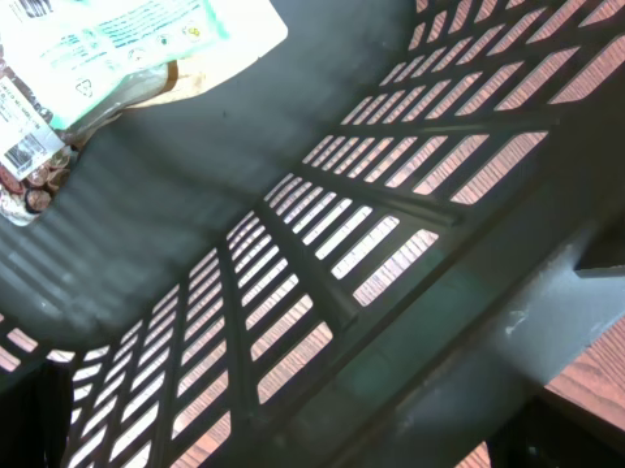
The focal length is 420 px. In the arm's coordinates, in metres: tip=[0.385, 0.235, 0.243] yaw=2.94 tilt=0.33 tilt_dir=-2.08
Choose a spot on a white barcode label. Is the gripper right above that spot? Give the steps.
White barcode label: pixel (3, 118)
Where the gripper would land: (247, 290)
Offset right in the picture ≈ -0.137 m
Offset up in the picture ≈ 0.078 m
Picture right, in the arm's axes = (cos(yaw), sin(yaw)) = (cos(2.94), sin(2.94)) = (-0.980, 0.200)
Picture up, in the arm's axes = (-sin(yaw), cos(yaw)) = (-0.200, -0.980)
Move = offset right · picture right + offset up · picture up = -0.137 · (-0.980, 0.200) + 0.078 · (-0.200, -0.980) = (0.119, -0.104) m
New position = tip + move = (0.385, 0.235) + (0.119, -0.104) = (0.504, 0.131) m
Length of the move = √(0.119² + (-0.104)²) = 0.158 m
Lined up (within 0.02 m)? 0.158 ≥ 0.02, so no
